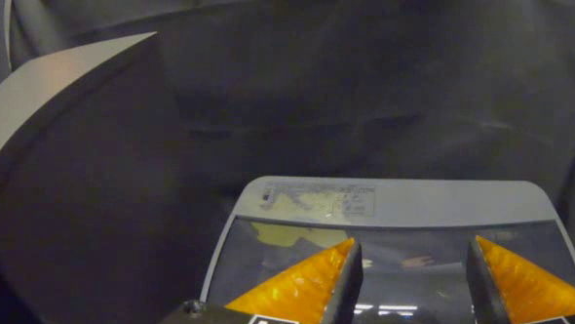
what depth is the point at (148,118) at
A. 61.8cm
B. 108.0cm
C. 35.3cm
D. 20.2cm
A
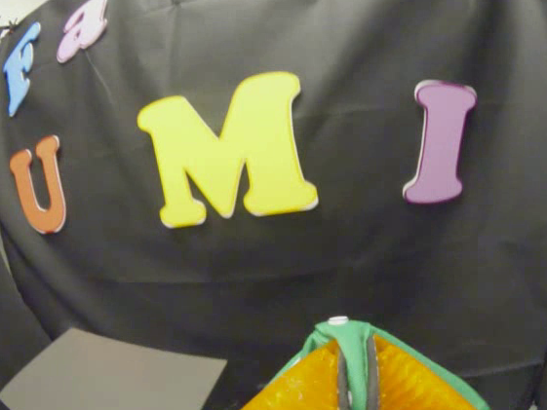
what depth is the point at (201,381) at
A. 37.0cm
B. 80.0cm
A
